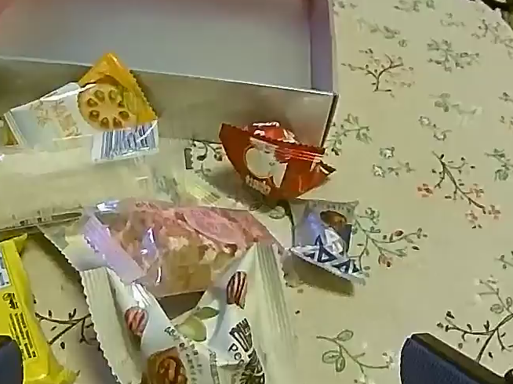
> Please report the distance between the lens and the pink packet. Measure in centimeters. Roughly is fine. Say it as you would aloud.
twenty-two centimetres
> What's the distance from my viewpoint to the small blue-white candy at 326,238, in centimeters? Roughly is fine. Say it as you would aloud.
twenty-seven centimetres
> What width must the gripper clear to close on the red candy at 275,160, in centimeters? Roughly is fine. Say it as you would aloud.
three centimetres
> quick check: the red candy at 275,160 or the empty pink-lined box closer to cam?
the red candy
